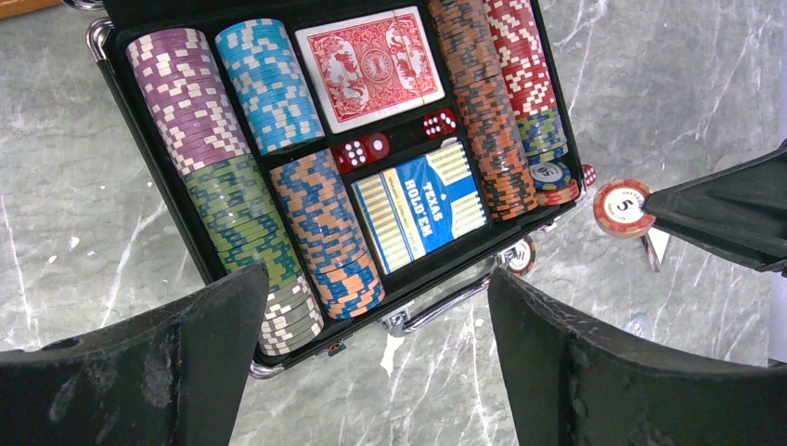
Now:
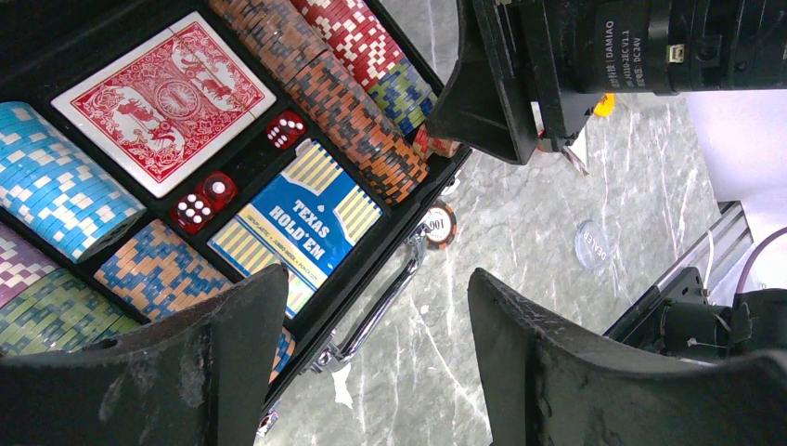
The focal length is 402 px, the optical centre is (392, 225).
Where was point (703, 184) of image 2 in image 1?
[761, 332]
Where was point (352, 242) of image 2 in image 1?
[454, 235]
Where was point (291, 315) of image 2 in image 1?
[387, 272]
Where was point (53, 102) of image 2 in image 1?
[296, 32]
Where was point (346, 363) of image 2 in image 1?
[404, 335]
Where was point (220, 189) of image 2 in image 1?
[378, 146]
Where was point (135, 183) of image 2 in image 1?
[323, 115]
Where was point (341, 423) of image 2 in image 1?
[376, 384]
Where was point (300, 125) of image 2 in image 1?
[453, 124]
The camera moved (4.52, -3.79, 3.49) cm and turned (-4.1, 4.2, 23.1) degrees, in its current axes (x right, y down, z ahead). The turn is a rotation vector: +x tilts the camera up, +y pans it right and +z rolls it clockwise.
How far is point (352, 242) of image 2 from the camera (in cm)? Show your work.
In image 1: (454, 235)
Lens distortion: small
Without the rotation = (454, 235) rotated by (4.1, -4.2, -23.1) degrees = (418, 188)
Parallax in x = 418 - 352 = 66 px
Pixels from centre = 418 - 392 = 26 px
Depth = (focal length * move right - pixels from centre * move ahead) / parallax = (402 * 4.52 - 26 * 3.49) / 66 = (1817.04 - 90.74) / 66 = 1726.3 / 66 = 26.2 cm
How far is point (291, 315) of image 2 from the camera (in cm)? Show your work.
In image 1: (387, 272)
Lens distortion: small
Without the rotation = (387, 272) rotated by (4.1, -4.2, -23.1) degrees = (371, 248)
Parallax in x = 371 - 291 = 80 px
Pixels from centre = 371 - 392 = -21 px
Depth = (focal length * move right - pixels from centre * move ahead) / parallax = (402 * 4.52 - (-21) * 3.49) / 80 = (1817.04 - (-73.29)) / 80 = 1890.33 / 80 = 23.6 cm
